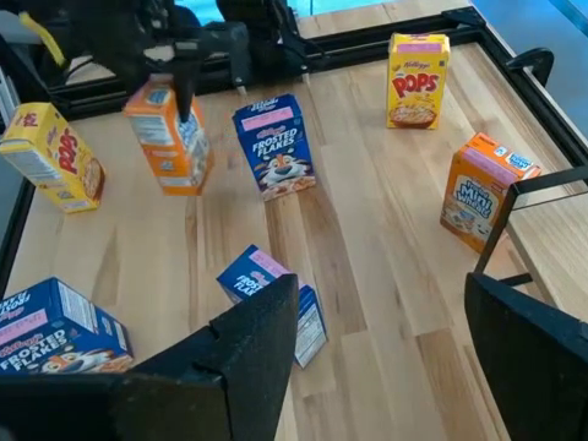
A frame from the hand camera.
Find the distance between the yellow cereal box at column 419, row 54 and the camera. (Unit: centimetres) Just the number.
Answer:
49.1
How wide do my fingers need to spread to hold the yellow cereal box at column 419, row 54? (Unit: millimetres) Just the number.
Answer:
72
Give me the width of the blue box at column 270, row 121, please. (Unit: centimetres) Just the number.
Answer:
7.1
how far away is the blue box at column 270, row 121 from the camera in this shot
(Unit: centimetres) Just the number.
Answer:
42.8
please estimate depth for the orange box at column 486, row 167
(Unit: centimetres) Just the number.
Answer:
37.1
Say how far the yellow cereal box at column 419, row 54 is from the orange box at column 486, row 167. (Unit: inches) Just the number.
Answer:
7.9
